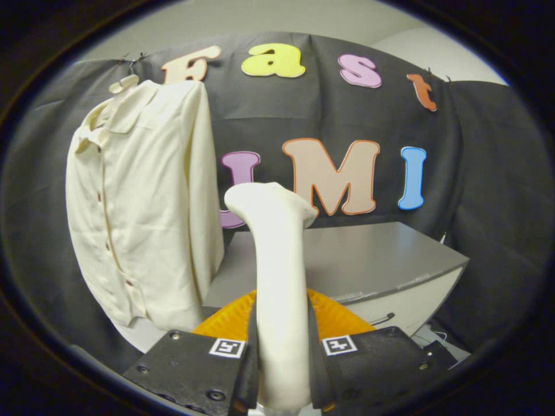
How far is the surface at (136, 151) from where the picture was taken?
Somewhere near 22.1 cm.
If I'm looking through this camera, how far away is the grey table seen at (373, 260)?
I'd estimate 30.4 cm.
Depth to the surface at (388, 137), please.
The surface at (388, 137) sits about 59.8 cm away.
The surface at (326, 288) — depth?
The depth is 24.2 cm.
